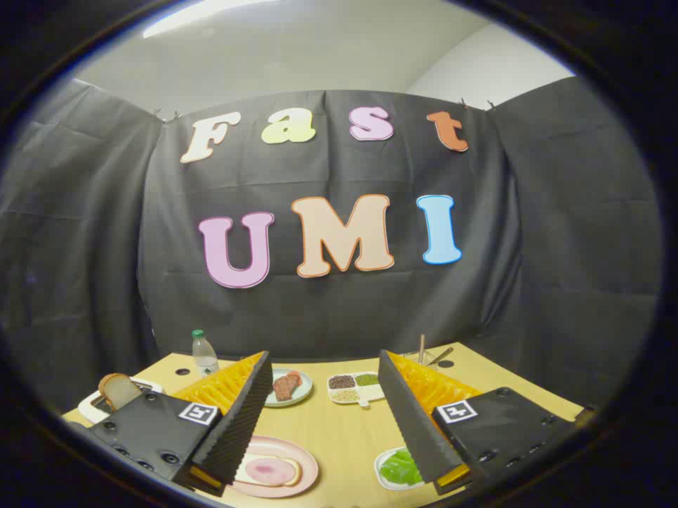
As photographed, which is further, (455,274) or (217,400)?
(455,274)

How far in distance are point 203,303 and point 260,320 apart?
0.838 ft

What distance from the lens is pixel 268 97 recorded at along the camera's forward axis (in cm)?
88.6

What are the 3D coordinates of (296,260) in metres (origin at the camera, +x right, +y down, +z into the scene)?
(-0.156, 0.027, 0.834)

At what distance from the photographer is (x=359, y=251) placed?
0.855 m

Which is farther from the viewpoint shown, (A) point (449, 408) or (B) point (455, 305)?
(B) point (455, 305)

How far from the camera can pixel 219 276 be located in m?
0.810

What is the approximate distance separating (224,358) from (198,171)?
3.026 feet

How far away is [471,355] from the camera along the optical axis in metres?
0.684

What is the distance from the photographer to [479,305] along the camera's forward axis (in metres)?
0.861

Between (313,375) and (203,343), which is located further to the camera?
(313,375)

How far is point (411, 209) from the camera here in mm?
882

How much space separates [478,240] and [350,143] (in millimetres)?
727

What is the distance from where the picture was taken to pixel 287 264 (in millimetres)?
831

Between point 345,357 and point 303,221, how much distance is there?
61.9 cm

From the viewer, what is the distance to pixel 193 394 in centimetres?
7.3

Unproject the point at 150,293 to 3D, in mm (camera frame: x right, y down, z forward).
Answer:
(-849, 191, 773)
